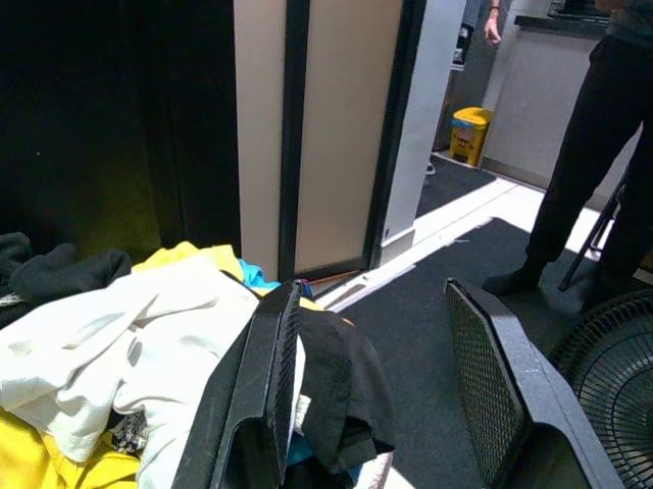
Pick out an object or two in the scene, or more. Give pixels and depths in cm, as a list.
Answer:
- black cloth (342, 387): 29.9 cm

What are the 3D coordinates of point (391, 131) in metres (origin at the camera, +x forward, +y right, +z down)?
(1.138, 0.174, -0.289)

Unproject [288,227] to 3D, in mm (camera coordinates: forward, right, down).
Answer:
(1103, -106, -25)

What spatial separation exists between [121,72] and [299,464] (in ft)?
1.266

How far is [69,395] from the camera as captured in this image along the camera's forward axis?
25.9 cm

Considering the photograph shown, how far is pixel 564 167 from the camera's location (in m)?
1.120

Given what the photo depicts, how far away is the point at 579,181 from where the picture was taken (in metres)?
1.109

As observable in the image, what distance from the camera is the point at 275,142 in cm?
98.1

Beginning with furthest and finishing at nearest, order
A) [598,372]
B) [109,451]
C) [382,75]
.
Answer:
1. [382,75]
2. [598,372]
3. [109,451]

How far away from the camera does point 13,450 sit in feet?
0.916

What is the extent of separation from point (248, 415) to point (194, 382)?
0.218m

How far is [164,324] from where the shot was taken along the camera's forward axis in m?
0.283

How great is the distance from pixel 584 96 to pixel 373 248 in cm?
69.6

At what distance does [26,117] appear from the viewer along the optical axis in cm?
36.6

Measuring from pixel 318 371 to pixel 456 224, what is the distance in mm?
1457

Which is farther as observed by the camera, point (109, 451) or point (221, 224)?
point (221, 224)

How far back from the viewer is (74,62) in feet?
1.221

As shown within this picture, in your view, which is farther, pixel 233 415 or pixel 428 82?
pixel 428 82
